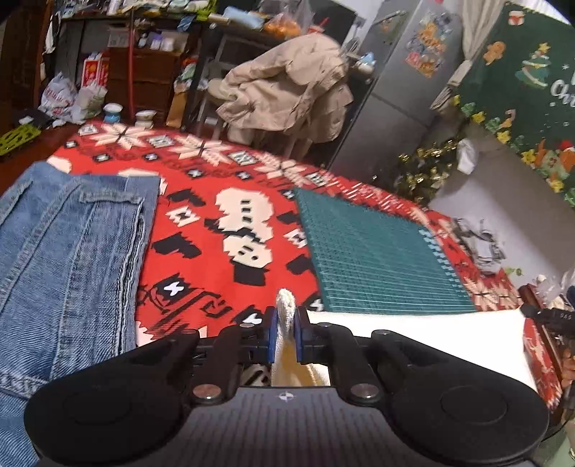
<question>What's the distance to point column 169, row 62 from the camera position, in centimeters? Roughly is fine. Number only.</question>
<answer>116</answer>
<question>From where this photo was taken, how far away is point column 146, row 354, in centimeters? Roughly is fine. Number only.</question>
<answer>8</answer>
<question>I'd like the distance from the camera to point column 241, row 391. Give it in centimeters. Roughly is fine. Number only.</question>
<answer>6</answer>
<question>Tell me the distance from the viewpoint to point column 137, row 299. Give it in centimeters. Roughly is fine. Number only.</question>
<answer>18</answer>
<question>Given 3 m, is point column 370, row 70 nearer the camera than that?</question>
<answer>yes</answer>
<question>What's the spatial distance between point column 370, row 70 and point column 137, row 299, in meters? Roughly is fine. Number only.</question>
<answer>1.65</answer>
